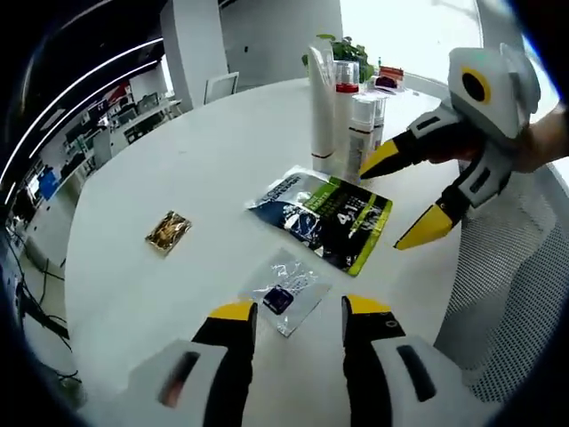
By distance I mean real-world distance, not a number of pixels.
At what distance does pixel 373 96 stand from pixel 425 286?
0.23 metres

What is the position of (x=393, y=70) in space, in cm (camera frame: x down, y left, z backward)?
(-119.7, -88.0, -105.6)

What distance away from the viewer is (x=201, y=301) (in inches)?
6.28

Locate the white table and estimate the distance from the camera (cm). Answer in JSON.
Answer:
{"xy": [178, 169], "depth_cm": 34.9}

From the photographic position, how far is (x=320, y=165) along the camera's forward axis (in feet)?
0.87

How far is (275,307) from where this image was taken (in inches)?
6.05

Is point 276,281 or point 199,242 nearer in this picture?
point 276,281

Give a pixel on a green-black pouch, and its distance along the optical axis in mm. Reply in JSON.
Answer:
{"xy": [324, 218], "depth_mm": 214}

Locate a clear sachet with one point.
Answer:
[286, 289]

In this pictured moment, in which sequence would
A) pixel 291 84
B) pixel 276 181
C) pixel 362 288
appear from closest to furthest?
pixel 362 288 → pixel 276 181 → pixel 291 84

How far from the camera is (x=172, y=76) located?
187.2 centimetres

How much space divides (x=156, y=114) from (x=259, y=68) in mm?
1867

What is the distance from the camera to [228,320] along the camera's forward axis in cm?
7.9

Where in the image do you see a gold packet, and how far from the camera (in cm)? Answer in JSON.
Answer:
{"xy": [167, 231], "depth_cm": 22.6}

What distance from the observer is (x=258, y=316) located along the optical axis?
149 millimetres

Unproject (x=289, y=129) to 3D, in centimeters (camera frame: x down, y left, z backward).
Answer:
(-19.8, -0.1, -41.7)

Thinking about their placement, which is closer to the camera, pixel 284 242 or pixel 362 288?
pixel 362 288

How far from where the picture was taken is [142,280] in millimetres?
174

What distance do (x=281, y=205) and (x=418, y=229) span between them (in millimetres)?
160

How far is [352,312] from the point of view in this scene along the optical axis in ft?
0.28

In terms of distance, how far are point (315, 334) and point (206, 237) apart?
0.17 meters
